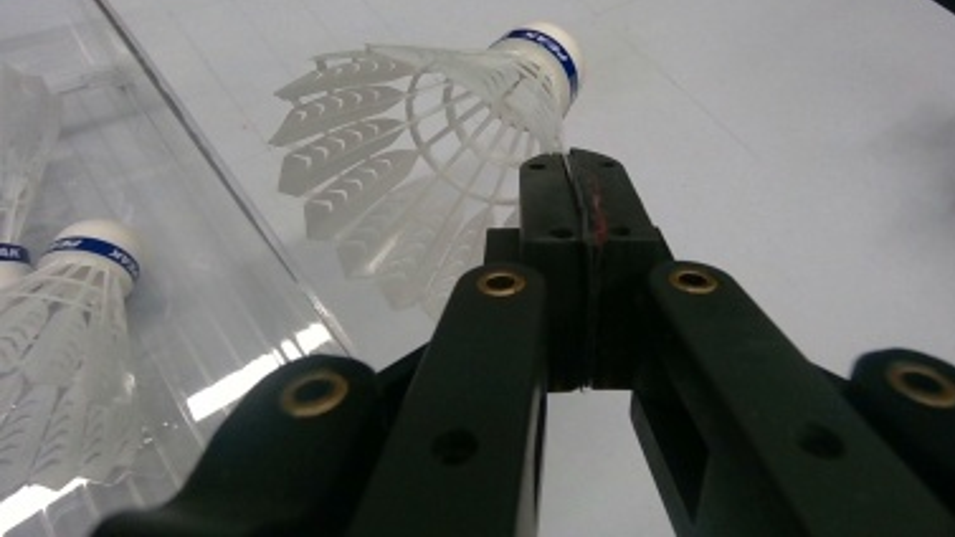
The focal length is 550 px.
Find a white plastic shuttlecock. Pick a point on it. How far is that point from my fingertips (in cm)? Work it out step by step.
Where the fingertips would meet: pixel (561, 209), depth ≈ 10.8 cm
White plastic shuttlecock: pixel (69, 416), depth ≈ 17.4 cm
Forward = object depth − fingertip depth = 17.4 − 10.8 = 6.6 cm
Right of the fingertips ≈ -15.4 cm
Down from the fingertips ≈ 6.3 cm
Distance = √(forward² + right² + down²) = √(6.6² + (-15.4)² + 6.3²) = 17.9 cm
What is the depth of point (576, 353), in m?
0.090
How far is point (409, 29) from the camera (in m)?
0.303
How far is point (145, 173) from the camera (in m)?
0.226
